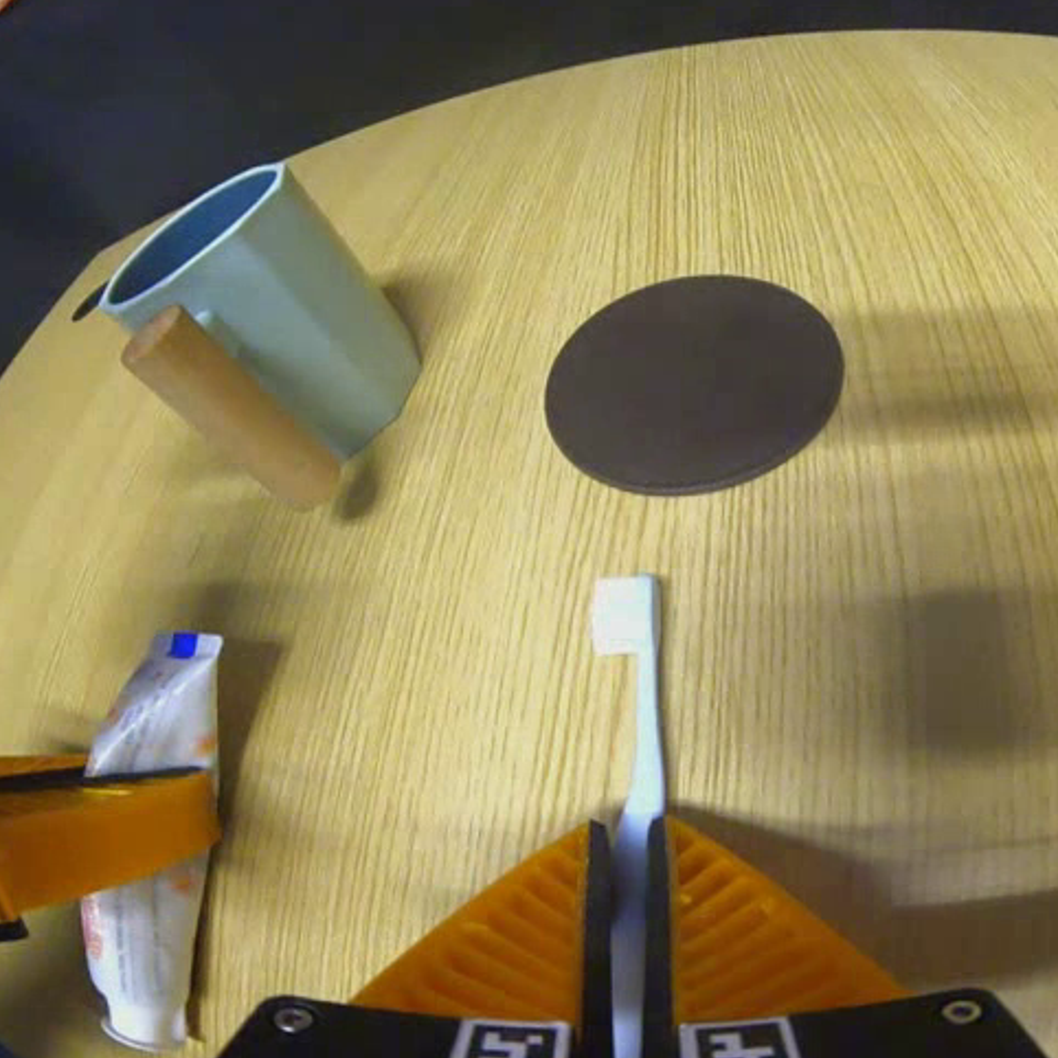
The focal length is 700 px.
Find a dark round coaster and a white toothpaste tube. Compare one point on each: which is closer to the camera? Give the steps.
Dark round coaster: at (692, 387), depth ≈ 19.7 cm
White toothpaste tube: at (165, 710), depth ≈ 15.1 cm
Comparison: 15.1 < 19.7
Closer: white toothpaste tube
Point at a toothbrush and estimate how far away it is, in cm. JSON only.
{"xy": [624, 595], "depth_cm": 17.0}
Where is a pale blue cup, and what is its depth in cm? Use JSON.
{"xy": [244, 260], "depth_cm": 15.1}
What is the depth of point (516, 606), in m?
0.18
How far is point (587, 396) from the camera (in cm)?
20.6
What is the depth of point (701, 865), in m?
0.12
